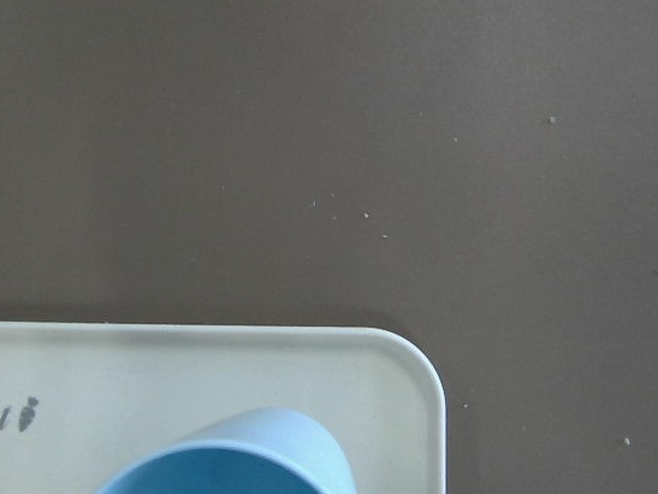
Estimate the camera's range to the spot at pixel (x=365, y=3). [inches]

10.4in.

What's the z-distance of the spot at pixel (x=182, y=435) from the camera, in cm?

25.9cm.

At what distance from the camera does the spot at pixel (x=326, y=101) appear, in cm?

26.4cm.

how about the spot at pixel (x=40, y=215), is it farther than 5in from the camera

Yes.

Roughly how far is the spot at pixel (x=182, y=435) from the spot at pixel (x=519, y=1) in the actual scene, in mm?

257mm.

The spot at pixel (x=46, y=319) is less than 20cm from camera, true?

No.

